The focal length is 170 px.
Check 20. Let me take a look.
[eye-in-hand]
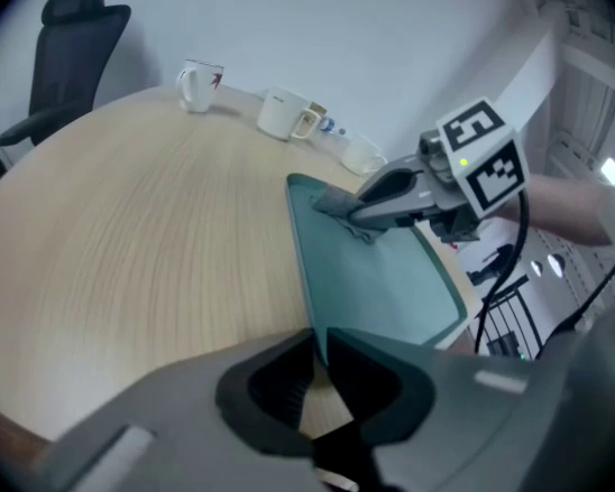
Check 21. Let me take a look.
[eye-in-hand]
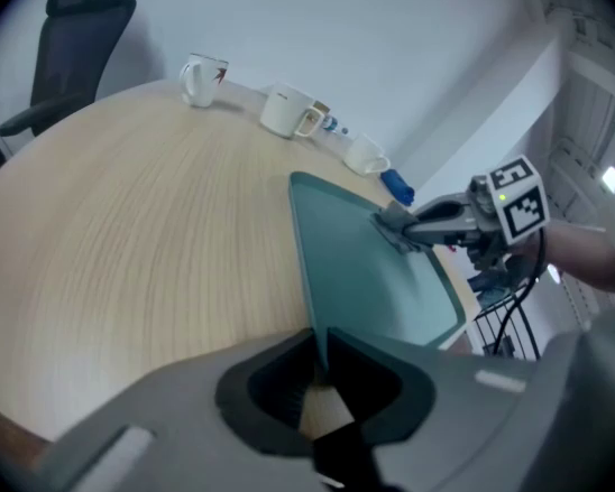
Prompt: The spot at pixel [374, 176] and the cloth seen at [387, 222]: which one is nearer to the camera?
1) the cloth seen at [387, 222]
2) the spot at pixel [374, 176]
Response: 1)

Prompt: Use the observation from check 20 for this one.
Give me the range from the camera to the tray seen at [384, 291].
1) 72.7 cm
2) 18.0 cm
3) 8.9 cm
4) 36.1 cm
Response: 2)

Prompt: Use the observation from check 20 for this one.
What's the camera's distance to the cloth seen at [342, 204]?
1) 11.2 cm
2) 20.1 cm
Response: 2)

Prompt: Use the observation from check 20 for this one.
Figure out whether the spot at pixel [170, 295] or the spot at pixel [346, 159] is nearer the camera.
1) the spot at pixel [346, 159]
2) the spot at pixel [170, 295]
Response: 2)

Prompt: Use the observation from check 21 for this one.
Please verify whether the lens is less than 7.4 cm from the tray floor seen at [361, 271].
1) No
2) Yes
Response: 1)

